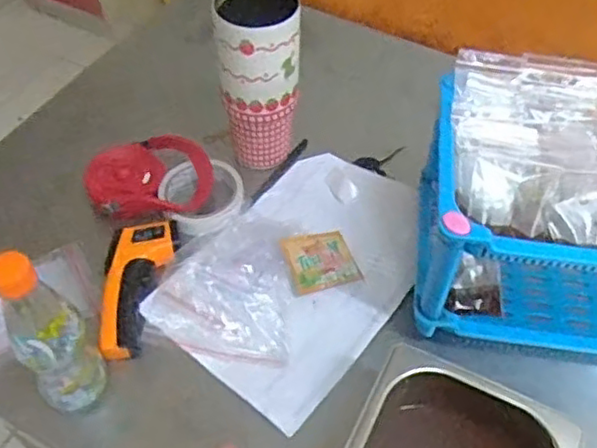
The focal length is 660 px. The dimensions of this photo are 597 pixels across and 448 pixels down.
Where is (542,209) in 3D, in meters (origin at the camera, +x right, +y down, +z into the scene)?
(0.208, -0.012, 0.562)

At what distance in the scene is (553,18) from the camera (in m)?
2.440

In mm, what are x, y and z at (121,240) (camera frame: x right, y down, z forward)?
(-187, 17, 702)

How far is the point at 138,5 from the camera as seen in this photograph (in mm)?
2302

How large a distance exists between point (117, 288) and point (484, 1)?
7.318 feet

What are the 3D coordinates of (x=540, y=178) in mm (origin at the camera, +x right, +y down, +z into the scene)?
(207, -39, 562)

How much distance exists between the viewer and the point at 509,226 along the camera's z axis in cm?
56.4

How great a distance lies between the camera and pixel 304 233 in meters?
0.748

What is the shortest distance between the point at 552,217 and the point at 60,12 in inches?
90.26

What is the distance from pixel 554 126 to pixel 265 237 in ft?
1.035

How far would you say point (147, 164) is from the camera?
774 millimetres

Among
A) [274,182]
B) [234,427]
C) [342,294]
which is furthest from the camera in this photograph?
[274,182]

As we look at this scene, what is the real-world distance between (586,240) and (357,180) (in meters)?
0.300

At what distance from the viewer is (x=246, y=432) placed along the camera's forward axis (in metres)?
0.623

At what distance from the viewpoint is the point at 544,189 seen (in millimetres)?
562

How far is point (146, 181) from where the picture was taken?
0.760 m

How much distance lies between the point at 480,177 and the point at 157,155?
388mm

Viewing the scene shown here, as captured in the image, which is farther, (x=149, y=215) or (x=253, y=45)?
(x=149, y=215)

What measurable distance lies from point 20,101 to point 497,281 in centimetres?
221.9

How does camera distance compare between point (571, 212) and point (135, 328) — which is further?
point (135, 328)

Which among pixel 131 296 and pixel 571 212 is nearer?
pixel 571 212

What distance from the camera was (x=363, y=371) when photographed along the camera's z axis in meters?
0.661

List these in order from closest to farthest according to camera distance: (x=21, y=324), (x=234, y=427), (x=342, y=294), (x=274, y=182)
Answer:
1. (x=21, y=324)
2. (x=234, y=427)
3. (x=342, y=294)
4. (x=274, y=182)
